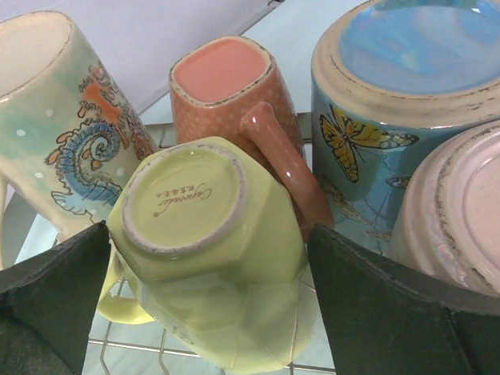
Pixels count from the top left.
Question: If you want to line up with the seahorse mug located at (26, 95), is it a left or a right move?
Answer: left

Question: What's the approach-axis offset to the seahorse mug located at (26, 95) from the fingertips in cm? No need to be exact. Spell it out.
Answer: four centimetres

